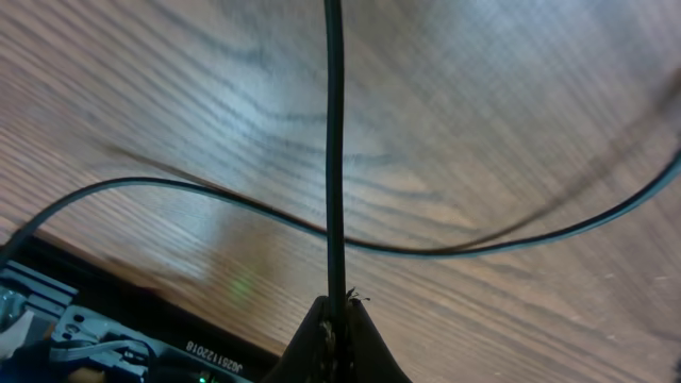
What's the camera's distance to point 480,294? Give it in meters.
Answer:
around 0.21m
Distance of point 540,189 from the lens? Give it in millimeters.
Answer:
around 155mm
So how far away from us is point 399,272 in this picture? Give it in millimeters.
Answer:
around 202mm
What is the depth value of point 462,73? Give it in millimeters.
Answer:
around 128mm
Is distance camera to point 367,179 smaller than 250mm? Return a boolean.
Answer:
true
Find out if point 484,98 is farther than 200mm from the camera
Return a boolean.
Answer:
false
